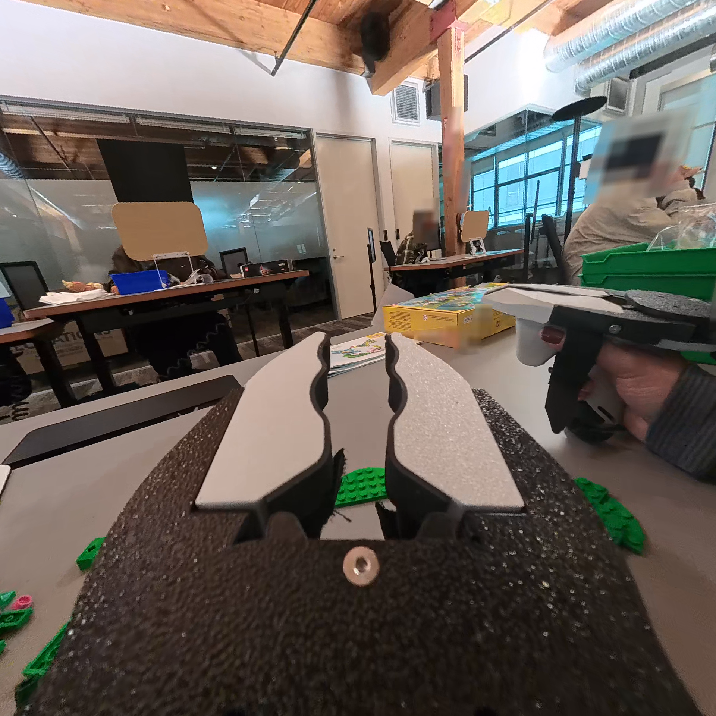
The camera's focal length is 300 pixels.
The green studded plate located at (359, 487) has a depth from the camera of 22 cm.
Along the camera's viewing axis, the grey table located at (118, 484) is 27 cm out.
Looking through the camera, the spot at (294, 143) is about 371 cm away.
